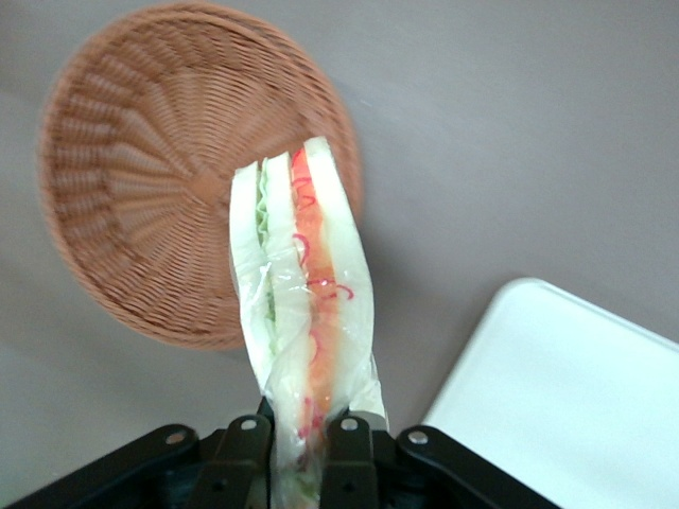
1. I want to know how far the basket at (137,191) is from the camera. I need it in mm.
403 millimeters, roughly.
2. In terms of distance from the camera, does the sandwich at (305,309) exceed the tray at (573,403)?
no
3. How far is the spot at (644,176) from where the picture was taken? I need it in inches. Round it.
That's 14 inches.
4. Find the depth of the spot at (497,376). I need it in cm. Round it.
About 41 centimeters.
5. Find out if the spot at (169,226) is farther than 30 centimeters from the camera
yes
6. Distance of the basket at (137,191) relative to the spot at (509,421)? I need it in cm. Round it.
The distance is about 44 centimeters.
